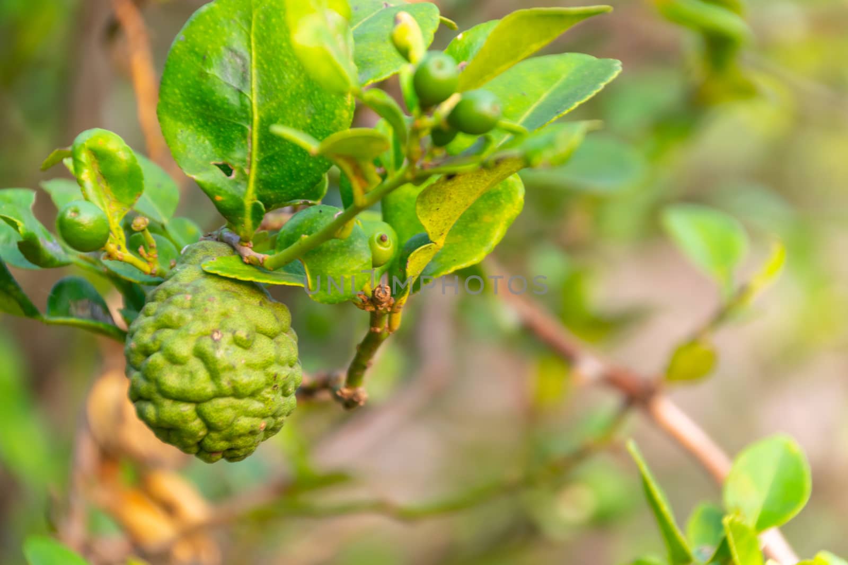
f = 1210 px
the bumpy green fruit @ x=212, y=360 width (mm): 49
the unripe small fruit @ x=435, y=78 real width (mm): 11
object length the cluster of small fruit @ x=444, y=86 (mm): 24
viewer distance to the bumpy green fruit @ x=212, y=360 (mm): 337
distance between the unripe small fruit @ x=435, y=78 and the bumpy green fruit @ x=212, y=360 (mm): 102
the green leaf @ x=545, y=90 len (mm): 53
